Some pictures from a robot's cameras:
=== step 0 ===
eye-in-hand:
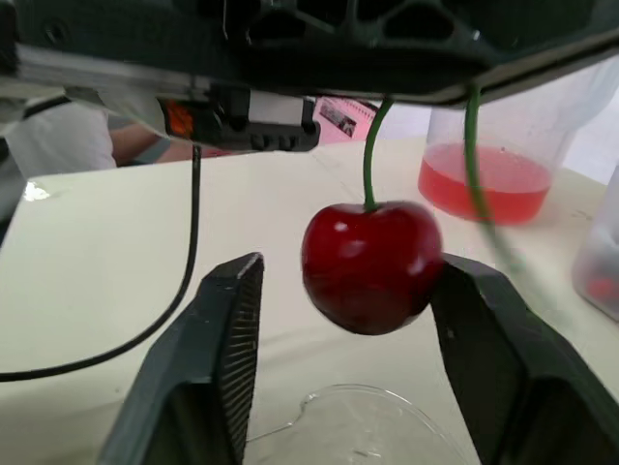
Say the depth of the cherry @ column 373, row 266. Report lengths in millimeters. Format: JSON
{"answer_mm": 78}

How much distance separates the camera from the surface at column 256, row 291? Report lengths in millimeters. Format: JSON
{"answer_mm": 96}

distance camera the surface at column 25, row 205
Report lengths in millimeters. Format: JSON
{"answer_mm": 450}

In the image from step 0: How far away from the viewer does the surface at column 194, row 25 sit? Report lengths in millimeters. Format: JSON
{"answer_mm": 69}

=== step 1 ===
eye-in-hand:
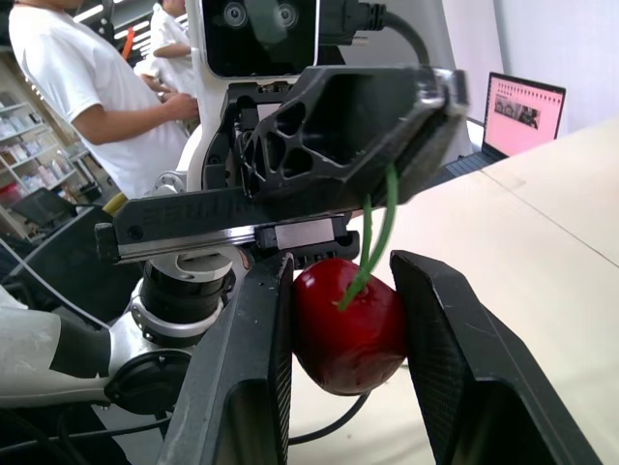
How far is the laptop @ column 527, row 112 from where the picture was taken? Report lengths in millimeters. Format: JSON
{"answer_mm": 845}

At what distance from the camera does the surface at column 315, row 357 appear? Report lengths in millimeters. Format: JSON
{"answer_mm": 81}

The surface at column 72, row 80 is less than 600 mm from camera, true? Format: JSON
{"answer": false}

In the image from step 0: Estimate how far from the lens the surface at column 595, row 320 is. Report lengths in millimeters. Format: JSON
{"answer_mm": 332}

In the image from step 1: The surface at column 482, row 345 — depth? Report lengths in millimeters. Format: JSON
{"answer_mm": 62}

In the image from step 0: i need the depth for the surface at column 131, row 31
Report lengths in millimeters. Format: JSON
{"answer_mm": 64}

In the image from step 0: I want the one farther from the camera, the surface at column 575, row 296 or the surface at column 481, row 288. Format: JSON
{"answer": "surface at column 575, row 296"}

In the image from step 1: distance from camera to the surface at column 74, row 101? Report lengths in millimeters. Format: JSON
{"answer_mm": 978}

